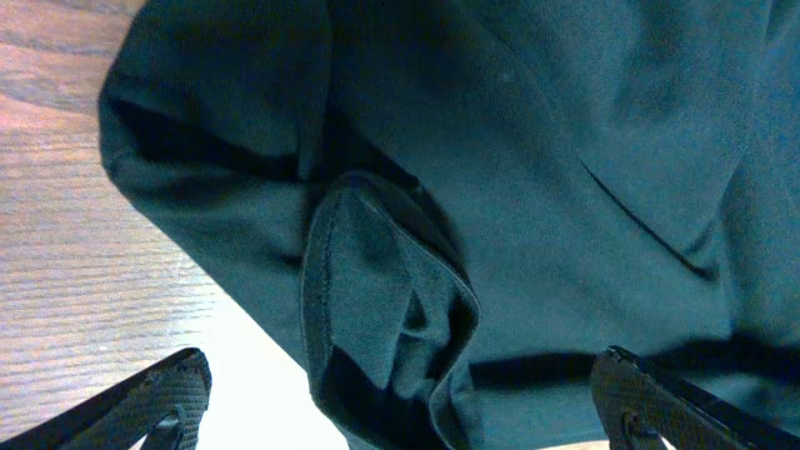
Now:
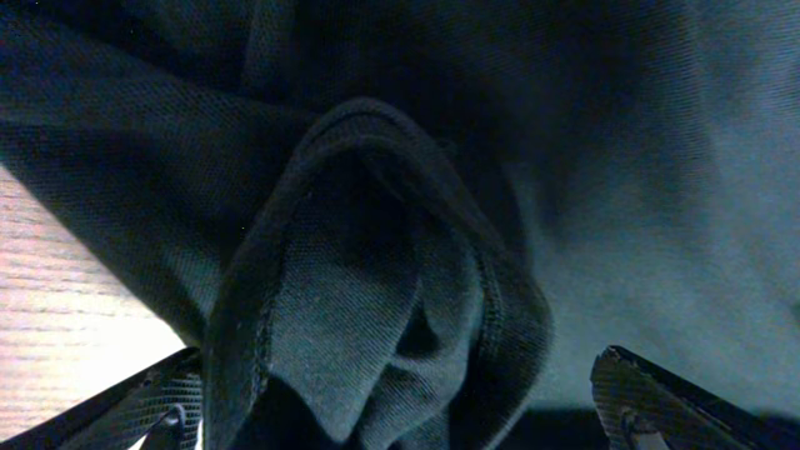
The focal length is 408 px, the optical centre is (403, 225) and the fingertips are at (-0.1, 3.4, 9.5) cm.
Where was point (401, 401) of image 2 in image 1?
[416, 356]
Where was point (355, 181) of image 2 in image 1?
[357, 215]
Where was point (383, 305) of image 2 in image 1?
[391, 289]
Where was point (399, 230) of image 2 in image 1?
[392, 243]
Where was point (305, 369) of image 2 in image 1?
[352, 337]
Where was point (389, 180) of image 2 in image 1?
[376, 213]
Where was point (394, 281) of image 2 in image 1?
[396, 273]
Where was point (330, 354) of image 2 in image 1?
[365, 326]
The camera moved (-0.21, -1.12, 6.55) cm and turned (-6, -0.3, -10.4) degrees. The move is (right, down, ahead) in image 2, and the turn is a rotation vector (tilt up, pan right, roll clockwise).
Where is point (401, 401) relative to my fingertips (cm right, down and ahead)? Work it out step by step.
Same point in image 1: (416, 356)
Lens distortion: small
With the camera's turn undone = (416, 356) rotated by (6, 0.3, 10.4) degrees = (398, 311)
Parallax in y = 311 − 401 = -90 px
Pixels from centre = 311 − 225 = 86 px
Depth = (focal length × move down − pixels from centre × move ahead) ÷ parallax = (408 × (-1.12) − 86 × 6.55) ÷ (-90) = (-456.96 − 563.3) ÷ (-90) = -1020.26 ÷ (-90) = 11.3 cm
Right of the camera = (x − centre x) × depth ÷ focal length = (401 − 403) × 11.3 ÷ 408 = -0.1 cm
Down from the camera = (y − centre y) × depth ÷ focal length = (401 − 225) × 11.3 ÷ 408 = 4.9 cm
Offset = (right, down, depth) − fingertips = (-0.1, 4.9, 11.3) − (-0.1, 3.4, 9.5) = (0.0, 1.5, 1.8) cm
Is that point where the fingertips would close? no
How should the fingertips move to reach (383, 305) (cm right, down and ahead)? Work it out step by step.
Same point in image 1: (391, 289)
Lens distortion: small
With the camera's turn undone = (391, 289) rotated by (6, 0.3, 10.4) degrees = (386, 243)
Parallax in y = 243 − 305 = -62 px
Pixels from centre = 243 − 225 = 18 px
Depth = (focal length × move down − pixels from centre × move ahead) ÷ parallax = (408 × (-1.12) − 18 × 6.55) ÷ (-62) = (-456.96 − 117.9) ÷ (-62) = -574.86 ÷ (-62) = 9.3 cm
Right of the camera = (x − centre x) × depth ÷ focal length = (383 − 403) × 9.3 ÷ 408 = -0.5 cm
Down from the camera = (y − centre y) × depth ÷ focal length = (305 − 225) × 9.3 ÷ 408 = 1.8 cm
Offset = (right, down, depth) − fingertips = (-0.5, 1.8, 9.3) − (-0.1, 3.4, 9.5) = (-0.4, -1.6, -0.2) cm
Is that point where the fingertips would close? maybe
